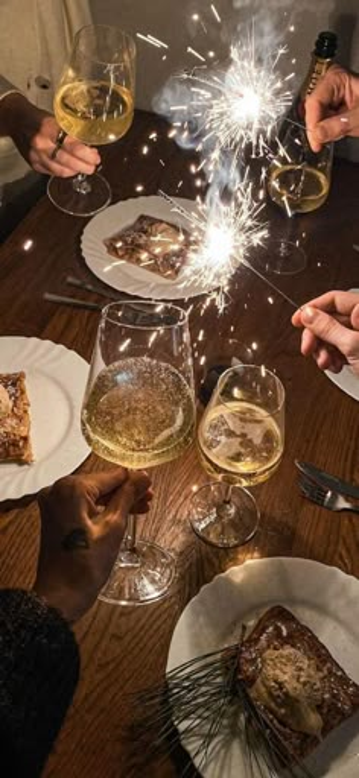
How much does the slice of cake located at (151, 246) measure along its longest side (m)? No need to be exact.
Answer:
0.1 m
